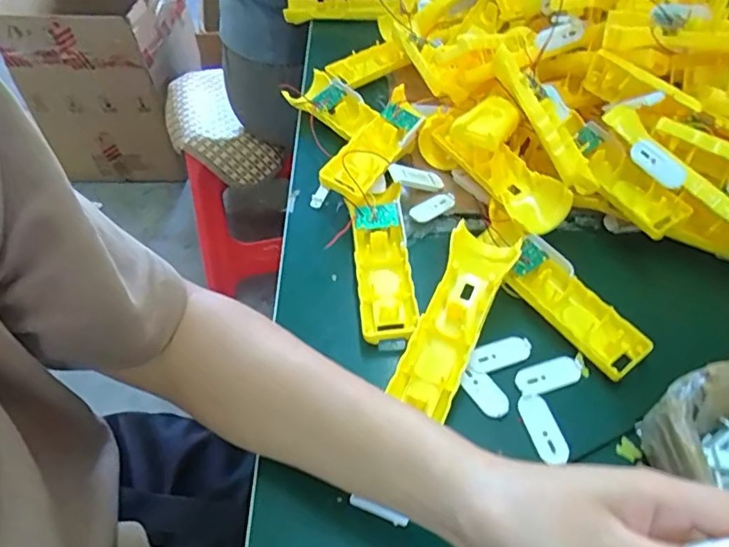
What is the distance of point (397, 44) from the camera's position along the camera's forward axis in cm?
63.5

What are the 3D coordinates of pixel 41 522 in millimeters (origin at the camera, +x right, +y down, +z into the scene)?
(-152, 118, 261)

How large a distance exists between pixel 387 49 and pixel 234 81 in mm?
461

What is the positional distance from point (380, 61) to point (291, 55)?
282 millimetres

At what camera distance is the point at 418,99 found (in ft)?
1.797

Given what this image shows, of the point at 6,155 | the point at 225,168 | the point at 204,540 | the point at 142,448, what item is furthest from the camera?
the point at 225,168

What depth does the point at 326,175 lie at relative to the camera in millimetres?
459

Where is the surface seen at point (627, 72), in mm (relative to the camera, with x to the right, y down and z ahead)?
(233, -178, 444)

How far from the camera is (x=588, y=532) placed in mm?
192

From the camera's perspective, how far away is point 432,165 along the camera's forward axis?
1.708ft

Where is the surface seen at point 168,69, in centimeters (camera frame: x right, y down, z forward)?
(-57.3, -60.3, 159.8)

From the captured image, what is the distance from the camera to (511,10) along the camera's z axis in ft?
1.973

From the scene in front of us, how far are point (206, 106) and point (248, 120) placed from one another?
188 millimetres

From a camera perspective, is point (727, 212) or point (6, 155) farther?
point (727, 212)

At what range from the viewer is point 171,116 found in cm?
115.1

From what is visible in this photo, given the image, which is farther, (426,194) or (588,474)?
(426,194)

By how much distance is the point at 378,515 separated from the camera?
0.995 feet

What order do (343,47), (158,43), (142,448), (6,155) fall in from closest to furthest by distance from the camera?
(6,155) → (142,448) → (343,47) → (158,43)

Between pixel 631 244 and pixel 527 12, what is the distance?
34.0cm

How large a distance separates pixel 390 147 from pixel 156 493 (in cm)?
34.5

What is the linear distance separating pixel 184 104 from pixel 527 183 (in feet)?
3.037

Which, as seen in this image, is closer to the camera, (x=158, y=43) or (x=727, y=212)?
(x=727, y=212)

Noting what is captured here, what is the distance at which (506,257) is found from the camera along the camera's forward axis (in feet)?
1.298
